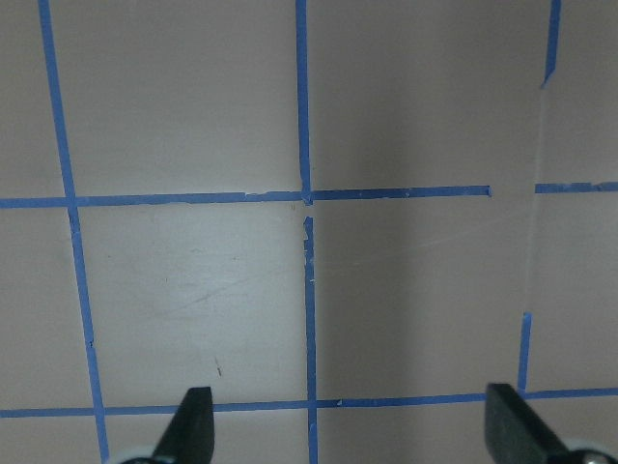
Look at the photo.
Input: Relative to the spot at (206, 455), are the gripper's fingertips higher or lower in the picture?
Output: Higher
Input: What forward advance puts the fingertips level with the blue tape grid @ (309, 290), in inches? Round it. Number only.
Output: 13
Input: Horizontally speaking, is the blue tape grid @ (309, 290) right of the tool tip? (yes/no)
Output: No
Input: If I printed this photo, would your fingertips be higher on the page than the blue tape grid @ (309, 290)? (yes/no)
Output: No
